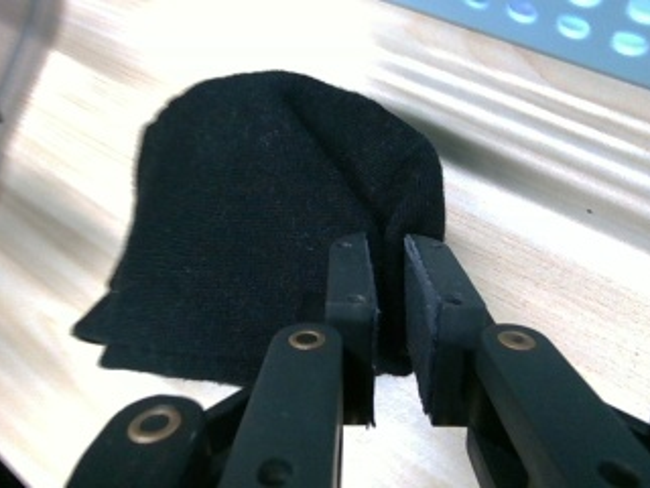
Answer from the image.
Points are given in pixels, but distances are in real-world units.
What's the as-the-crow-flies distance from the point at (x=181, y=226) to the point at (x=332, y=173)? 4.5 centimeters
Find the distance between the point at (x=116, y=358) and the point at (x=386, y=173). 9.6 centimeters
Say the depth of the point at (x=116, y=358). 13.3 centimeters
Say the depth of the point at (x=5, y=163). 22.9 centimeters
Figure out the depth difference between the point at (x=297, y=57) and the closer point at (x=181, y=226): 5.0 centimeters
